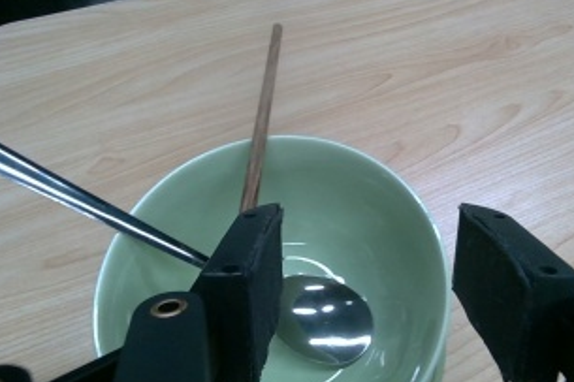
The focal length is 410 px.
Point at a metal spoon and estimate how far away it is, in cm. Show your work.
Pixel: (324, 328)
Edge pixels: (319, 362), (333, 278)
Size in pixels = sqrt((333 - 319)^2 + (362 - 278)^2) = 85 px
Real size ≈ 3.6 cm
Distance from the camera = focal length * real size / size in pixels = 410 * 3.6 / 85 = 17.4 cm
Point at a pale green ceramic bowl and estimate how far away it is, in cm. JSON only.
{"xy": [360, 236], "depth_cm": 18.7}
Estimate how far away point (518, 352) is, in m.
0.075
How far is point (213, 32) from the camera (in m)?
0.321
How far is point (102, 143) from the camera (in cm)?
26.1
